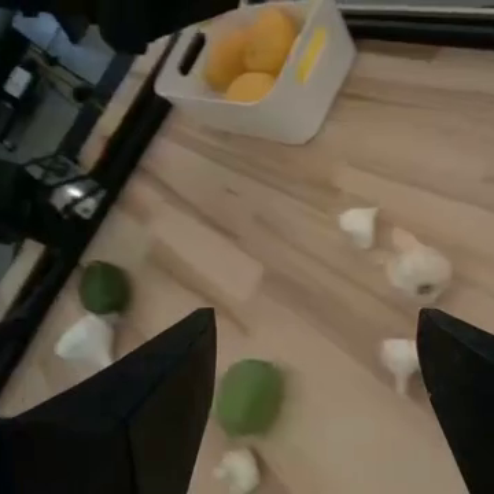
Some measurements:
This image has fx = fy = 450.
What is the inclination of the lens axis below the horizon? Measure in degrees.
45°
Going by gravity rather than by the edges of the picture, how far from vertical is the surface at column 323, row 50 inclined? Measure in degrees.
3°
